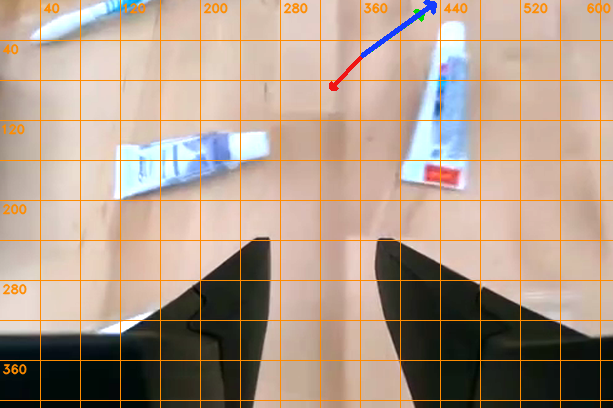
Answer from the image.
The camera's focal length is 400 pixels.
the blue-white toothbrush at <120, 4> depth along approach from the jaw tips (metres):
0.220
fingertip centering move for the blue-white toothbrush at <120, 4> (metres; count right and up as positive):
[-0.134, +0.084]
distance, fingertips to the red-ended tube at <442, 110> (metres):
0.155
